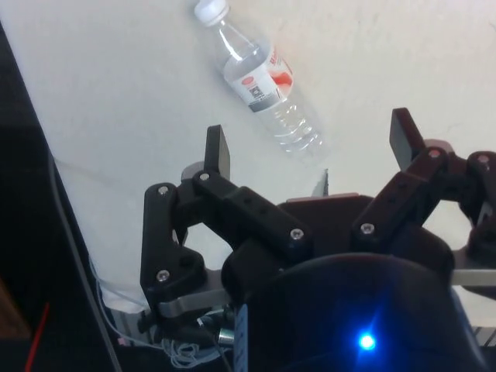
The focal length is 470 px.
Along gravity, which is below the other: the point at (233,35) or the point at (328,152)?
The point at (328,152) is lower.

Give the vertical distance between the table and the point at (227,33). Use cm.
It's 3.7 cm up.

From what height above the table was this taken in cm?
It's 49.7 cm up.

